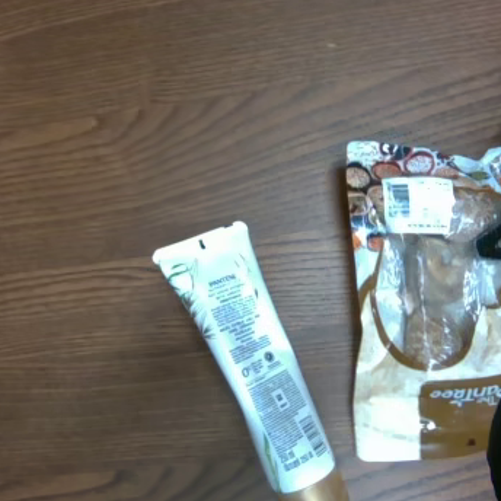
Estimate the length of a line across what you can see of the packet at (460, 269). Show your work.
Physical size ≈ 21.9 cm
Edge pixels: (456, 155), (467, 454)
Size in pixels = √((467 - 456)² + (454 - 155)²) = 299 px
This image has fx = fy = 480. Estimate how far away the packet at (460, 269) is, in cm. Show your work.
Distance from the camera = focal length · physical size / size in pixels = 480 · 21.9 / 299 = 35.2 cm
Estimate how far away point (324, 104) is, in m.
0.380
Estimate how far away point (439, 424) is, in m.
0.346
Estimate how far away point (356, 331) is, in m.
0.361
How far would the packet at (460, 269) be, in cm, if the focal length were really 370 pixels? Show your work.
Distance from the camera = focal length · physical size / size in pixels = 370 · 21.9 / 299 = 27.1 cm
